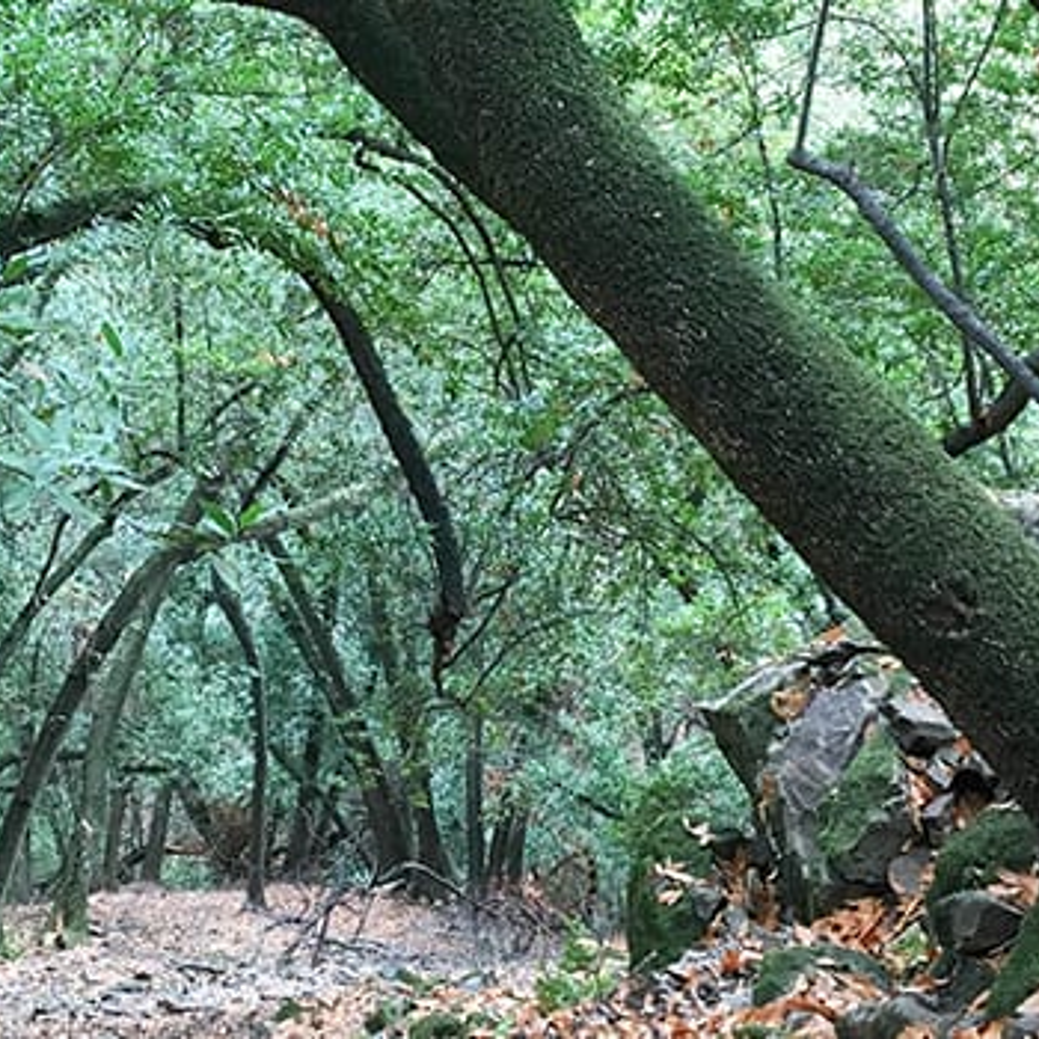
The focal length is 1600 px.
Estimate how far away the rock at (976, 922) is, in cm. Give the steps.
Opposite edges: (929, 916), (1024, 916)
Real span ≈ 22.0 cm
Apparent span = 1024 - 929 = 95 px
Distance = focal length × real span / apparent span = 1600 × 22.0 / 95 = 370.5 cm
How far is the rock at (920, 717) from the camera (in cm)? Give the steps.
Opposite edges: (893, 690), (935, 754)
Real span ≈ 23.2 cm
Apparent span = √((935 - 893)² + (754 - 690)²) = 77 px
Distance = focal length × real span / apparent span = 1600 × 23.2 / 77 = 482.1 cm
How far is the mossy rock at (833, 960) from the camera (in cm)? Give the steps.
Opposite edges: (751, 993), (892, 976)
Real span ≈ 37.0 cm
Apparent span = √((892 - 751)² + (993 - 976)²) = 142 px
Distance = focal length × real span / apparent span = 1600 × 37.0 / 142 = 416.9 cm
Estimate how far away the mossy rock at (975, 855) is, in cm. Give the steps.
Opposite edges: (926, 893), (1037, 849)
Real span ≈ 29.5 cm
Apparent span = √((1037 - 926)² + (893 - 849)²) = 119 px
Distance = focal length × real span / apparent span = 1600 × 29.5 / 119 = 396.6 cm
